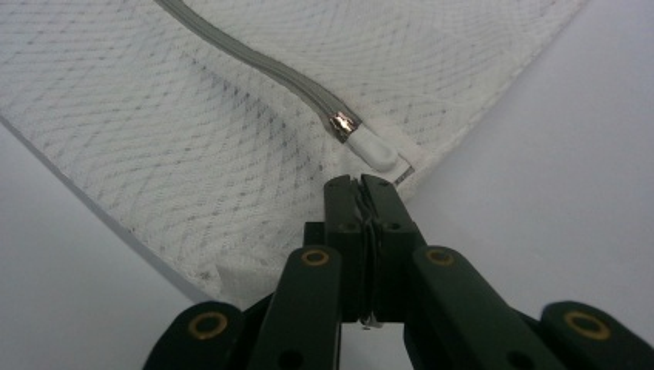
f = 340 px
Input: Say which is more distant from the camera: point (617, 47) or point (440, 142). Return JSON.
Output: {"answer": "point (617, 47)"}
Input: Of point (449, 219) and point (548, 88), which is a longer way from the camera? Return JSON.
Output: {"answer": "point (548, 88)"}
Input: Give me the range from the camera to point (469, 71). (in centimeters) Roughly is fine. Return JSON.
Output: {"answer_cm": 17}
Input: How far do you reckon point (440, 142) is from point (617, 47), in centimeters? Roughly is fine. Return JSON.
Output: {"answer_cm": 13}
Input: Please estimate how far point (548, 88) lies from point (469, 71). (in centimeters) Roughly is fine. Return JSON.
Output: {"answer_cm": 4}
